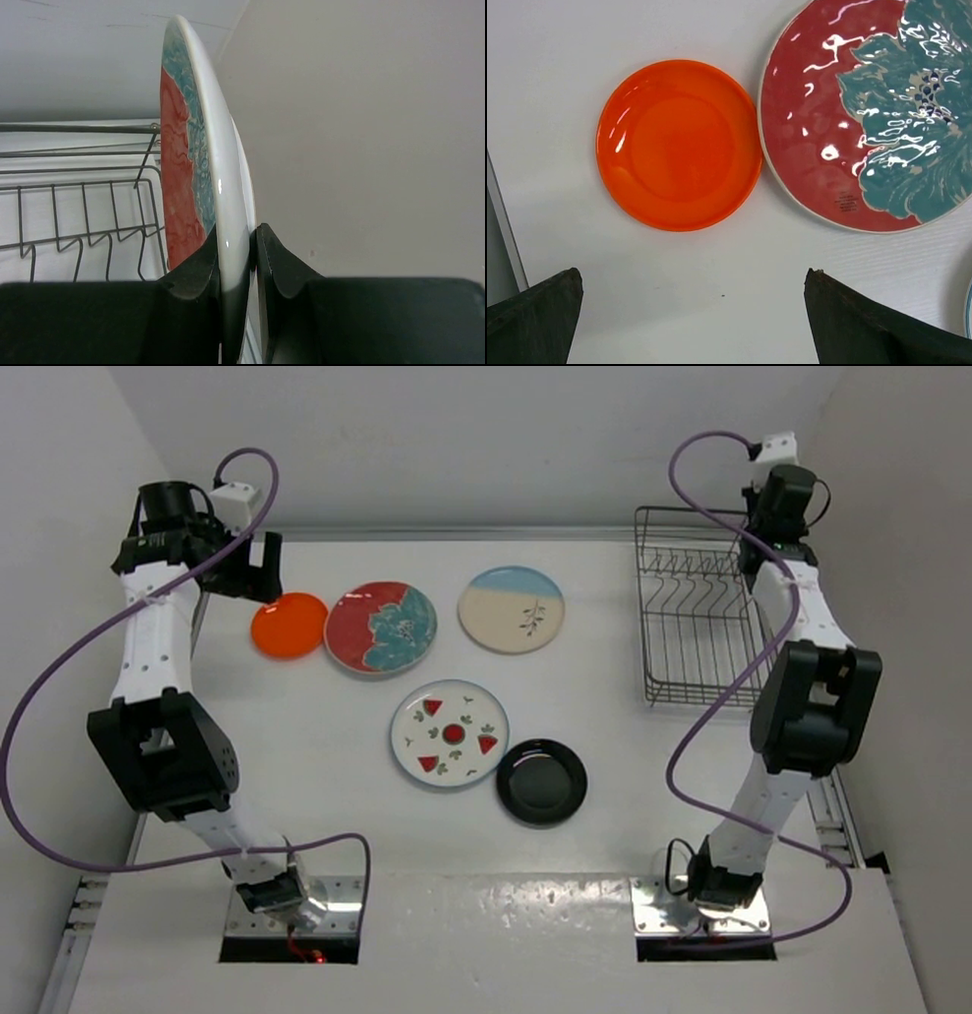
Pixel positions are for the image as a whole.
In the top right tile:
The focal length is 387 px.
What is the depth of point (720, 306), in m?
0.377
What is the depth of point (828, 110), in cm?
33.8
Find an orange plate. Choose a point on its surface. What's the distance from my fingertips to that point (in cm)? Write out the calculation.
Where the fingertips would meet: at (691, 279), depth: about 14.9 cm
Orange plate: at (678, 145), depth: about 35.2 cm
Ahead = object depth - fingertip depth = 35.2 - 14.9 = 20.3 cm
Right of the fingertips: about -2.1 cm
Down from the fingertips: about -9.8 cm
Total distance = sqrt(ahead^2 + right^2 + down^2) = sqrt(20.3^2 + (-2.1)^2 + (-9.8)^2) = 22.6 cm
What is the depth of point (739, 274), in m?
0.372
